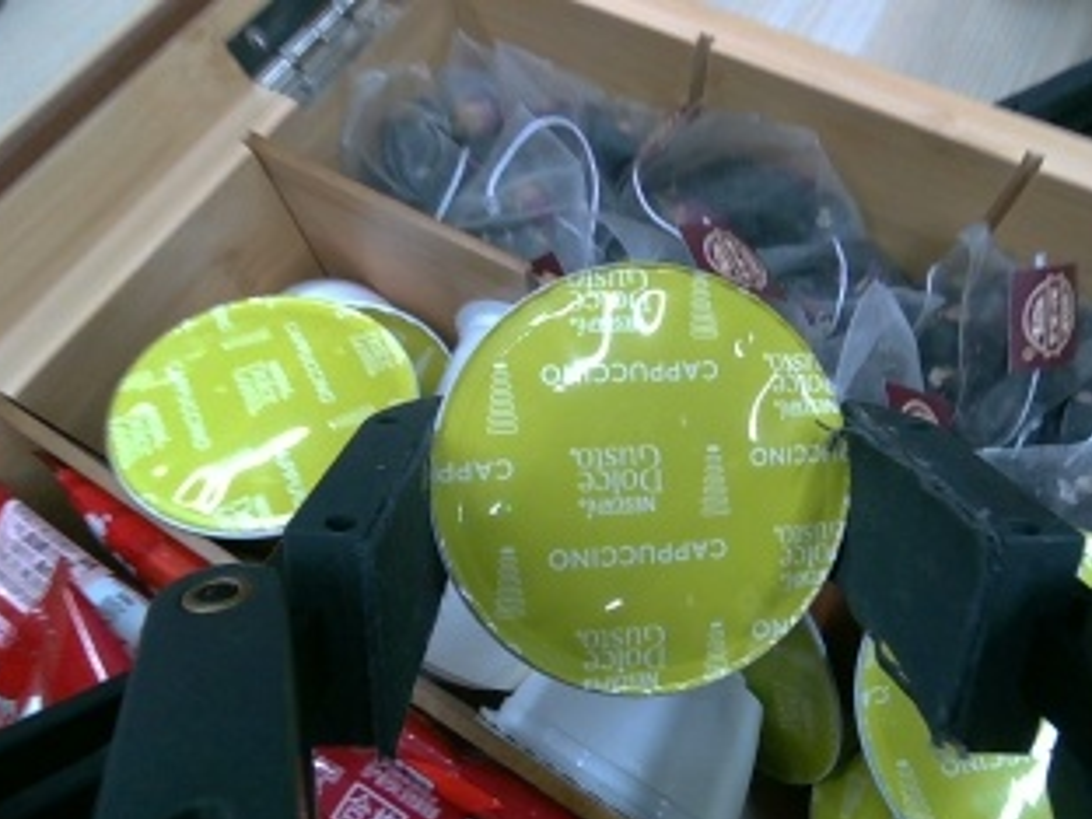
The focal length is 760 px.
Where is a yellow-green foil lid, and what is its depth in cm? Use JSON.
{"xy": [642, 477], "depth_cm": 8.2}
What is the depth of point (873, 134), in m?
0.157
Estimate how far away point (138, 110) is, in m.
0.151
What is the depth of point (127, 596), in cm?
11.5
